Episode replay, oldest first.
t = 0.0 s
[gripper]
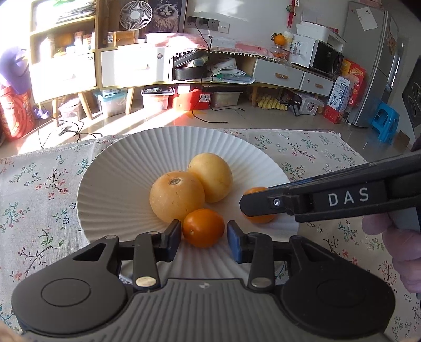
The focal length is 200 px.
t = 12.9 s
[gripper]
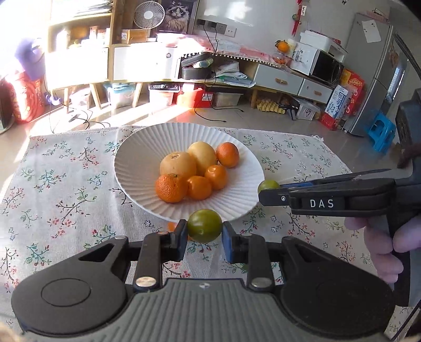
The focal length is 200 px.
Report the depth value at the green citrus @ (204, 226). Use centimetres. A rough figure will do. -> 15
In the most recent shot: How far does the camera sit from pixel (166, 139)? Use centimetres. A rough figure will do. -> 32
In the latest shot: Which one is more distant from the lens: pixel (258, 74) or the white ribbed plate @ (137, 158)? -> pixel (258, 74)
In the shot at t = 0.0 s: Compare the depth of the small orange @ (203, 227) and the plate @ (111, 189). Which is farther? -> plate
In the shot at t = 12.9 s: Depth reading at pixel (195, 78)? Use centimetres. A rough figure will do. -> 107
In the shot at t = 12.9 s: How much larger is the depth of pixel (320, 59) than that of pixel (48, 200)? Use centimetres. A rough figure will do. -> 94
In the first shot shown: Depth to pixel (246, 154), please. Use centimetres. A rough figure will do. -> 24
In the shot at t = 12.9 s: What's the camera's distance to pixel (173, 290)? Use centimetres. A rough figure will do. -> 6
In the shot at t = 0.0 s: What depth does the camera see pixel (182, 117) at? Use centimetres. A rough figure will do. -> 107
